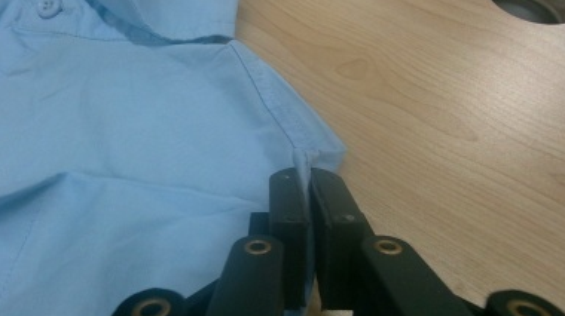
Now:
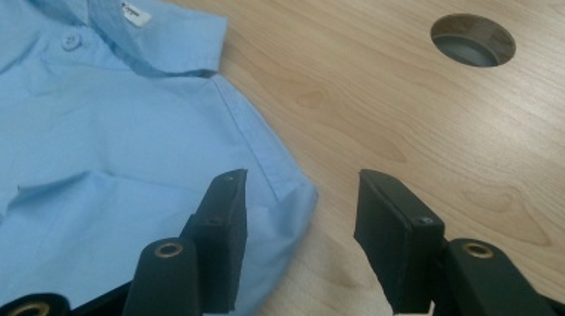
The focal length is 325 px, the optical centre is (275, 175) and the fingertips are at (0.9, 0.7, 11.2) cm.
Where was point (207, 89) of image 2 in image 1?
[223, 57]
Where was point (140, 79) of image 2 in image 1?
[138, 49]
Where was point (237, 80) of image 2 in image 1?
[260, 47]
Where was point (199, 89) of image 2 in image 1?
[214, 58]
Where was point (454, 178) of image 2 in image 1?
[539, 158]
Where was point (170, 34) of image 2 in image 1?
out of view
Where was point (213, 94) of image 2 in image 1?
[231, 62]
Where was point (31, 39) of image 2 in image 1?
out of view
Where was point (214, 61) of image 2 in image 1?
[230, 25]
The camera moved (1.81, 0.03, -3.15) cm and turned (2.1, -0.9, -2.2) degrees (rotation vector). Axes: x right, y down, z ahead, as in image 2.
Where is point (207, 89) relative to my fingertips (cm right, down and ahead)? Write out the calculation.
Match in image 1: (223, 57)
Lens distortion: small
Corrected for the turn = (223, 57) rotated by (-2.1, 0.9, 2.2) degrees = (233, 69)
Disparity in x = 233 - 207 = 26 px
Pixels from centre = 233 - 275 = -42 px
Depth = (focal length · move right - pixels from centre · move ahead) / disparity = (325 · 1.81 - (-42) · (-3.15)) / 26 = (588.25 - 132.3) / 26 = 455.95 / 26 = 17.5 cm
Right of the camera = (x - centre x) · depth / focal length = (207 - 275) · 17.5 / 325 = -3.7 cm
Down from the camera = (y - centre y) · depth / focal length = (89 - 175) · 17.5 / 325 = -4.6 cm
From the fingertips = (right, down, depth) - fingertips = (-3.7, -4.6, 17.5) - (0.9, 0.7, 11.2) = (-4.6, -5.3, 6.3) cm
Is that point where the fingertips would close? no
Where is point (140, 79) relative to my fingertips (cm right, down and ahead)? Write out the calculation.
Match in image 1: (138, 49)
Lens distortion: small
Corrected for the turn = (138, 49) rotated by (-2.1, 0.9, 2.2) degrees = (150, 58)
Disparity in y = 58 - 79 = -21 px
Pixels from centre = 58 - 175 = -117 px
Depth = (focal length · move down - pixels from centre · move ahead) / disparity = (325 · 0.03 - (-117) · (-3.15)) / (-21) = (9.75 - 368.55) / (-21) = -358.8 / (-21) = 17.1 cm
Right of the camera = (x - centre x) · depth / focal length = (140 - 275) · 17.1 / 325 = -7.1 cm
Down from the camera = (y - centre y) · depth / focal length = (79 - 175) · 17.1 / 325 = -5.1 cm
From the fingertips = (right, down, depth) - fingertips = (-7.1, -5.1, 17.1) - (0.9, 0.7, 11.2) = (-8.0, -5.8, 5.9) cm
Is that point where the fingertips would close? no
